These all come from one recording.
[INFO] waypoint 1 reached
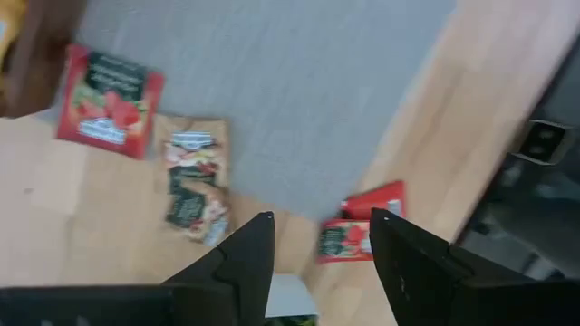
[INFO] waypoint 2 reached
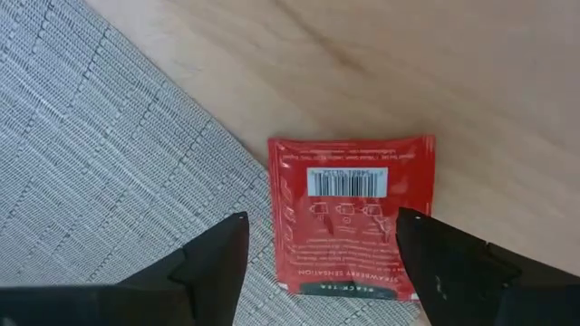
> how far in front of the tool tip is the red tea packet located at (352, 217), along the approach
around 0.6 centimetres
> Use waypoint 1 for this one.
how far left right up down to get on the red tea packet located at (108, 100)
left by 15.9 centimetres, then up by 2.5 centimetres
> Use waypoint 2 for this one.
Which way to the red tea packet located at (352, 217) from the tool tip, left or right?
right
